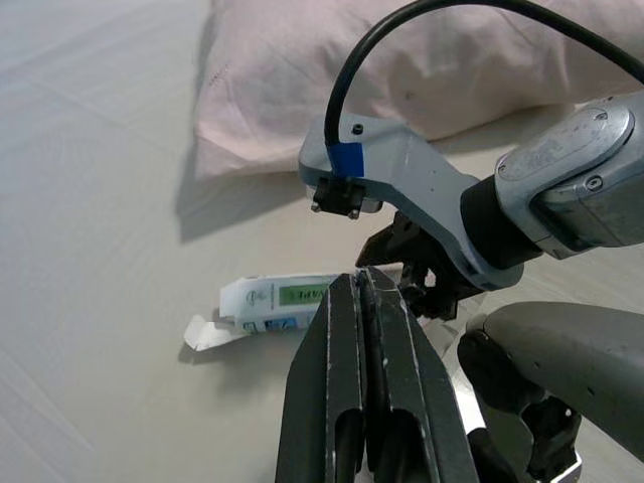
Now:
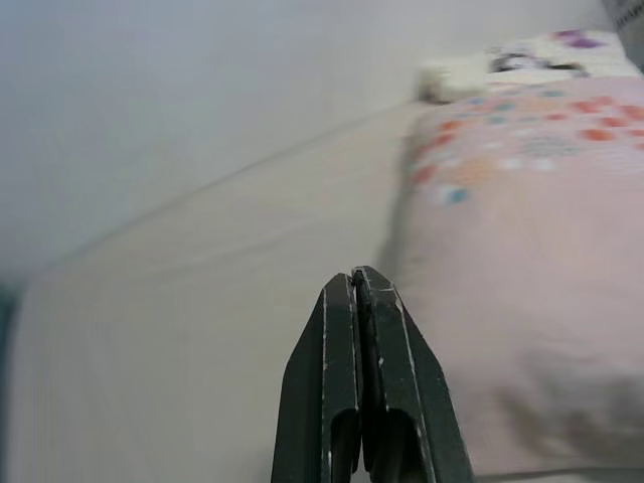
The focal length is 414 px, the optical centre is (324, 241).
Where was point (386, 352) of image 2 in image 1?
on the gripper
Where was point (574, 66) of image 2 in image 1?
out of view
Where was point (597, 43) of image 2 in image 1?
out of view
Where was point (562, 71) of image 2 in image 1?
out of view
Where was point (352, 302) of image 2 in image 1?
on the gripper
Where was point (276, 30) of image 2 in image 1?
out of view
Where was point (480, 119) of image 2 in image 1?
out of view
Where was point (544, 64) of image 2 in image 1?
out of view
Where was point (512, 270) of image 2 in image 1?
out of view
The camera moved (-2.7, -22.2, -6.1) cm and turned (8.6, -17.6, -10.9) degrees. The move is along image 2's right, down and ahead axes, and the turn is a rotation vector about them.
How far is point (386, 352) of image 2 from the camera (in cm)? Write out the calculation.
In image 1: it moves with the camera, so can't triangulate
Estimated depth ≈ 7.3 cm
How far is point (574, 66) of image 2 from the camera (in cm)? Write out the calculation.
In image 1: out of view, so can't triangulate
Estimated depth ≈ 98.8 cm
